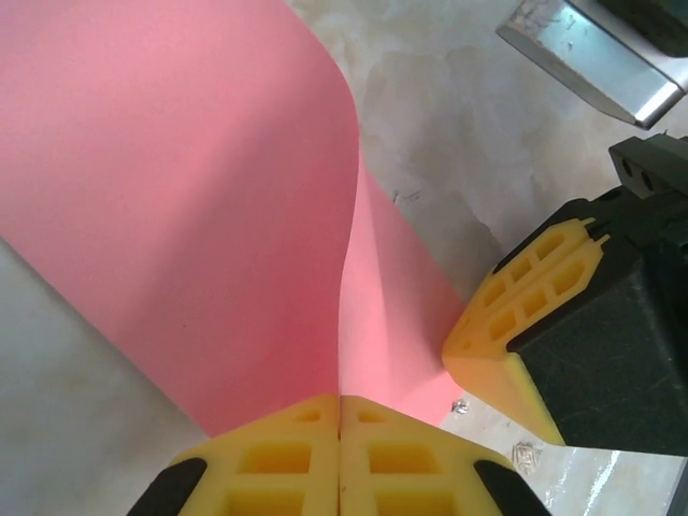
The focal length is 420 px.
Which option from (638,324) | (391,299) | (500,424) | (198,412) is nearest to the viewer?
(638,324)

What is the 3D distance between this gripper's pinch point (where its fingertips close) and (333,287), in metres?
0.051

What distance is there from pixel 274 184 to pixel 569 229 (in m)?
0.091

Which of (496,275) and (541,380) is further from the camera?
(496,275)

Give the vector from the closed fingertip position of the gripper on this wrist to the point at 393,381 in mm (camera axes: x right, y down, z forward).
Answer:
(18, 6, 50)

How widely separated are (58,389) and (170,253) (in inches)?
1.65

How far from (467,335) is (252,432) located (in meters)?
0.087

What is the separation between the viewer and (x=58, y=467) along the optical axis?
0.100m

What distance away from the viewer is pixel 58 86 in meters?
0.104

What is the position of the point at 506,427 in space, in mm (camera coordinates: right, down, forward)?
(68, 66, 168)

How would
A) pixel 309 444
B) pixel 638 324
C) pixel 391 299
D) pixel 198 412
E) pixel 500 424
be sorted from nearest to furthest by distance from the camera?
1. pixel 309 444
2. pixel 638 324
3. pixel 198 412
4. pixel 391 299
5. pixel 500 424

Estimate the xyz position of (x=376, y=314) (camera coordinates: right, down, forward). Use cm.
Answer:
(1.3, 1.8, 14.3)

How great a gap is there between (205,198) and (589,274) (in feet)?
0.339

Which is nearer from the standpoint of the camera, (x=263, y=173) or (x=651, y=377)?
(x=651, y=377)

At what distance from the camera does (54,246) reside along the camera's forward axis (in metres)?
0.102

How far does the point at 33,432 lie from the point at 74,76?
8.7 cm

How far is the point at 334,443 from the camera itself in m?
0.069

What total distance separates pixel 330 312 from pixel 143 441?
63mm

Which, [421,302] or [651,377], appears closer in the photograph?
[651,377]

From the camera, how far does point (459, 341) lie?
5.56 inches

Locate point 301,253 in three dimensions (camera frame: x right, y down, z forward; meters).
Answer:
(-0.011, -0.003, 0.133)

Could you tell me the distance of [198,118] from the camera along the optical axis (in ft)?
0.394

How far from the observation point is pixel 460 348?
0.446 ft

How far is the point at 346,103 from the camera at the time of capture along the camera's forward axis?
14.4 cm

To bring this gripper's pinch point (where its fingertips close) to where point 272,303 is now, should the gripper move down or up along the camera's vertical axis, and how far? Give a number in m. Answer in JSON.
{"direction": "up", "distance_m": 0.022}

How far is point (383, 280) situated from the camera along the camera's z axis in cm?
14.5

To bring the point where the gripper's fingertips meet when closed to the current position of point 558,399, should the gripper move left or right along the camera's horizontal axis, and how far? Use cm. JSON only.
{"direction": "right", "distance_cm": 5.5}
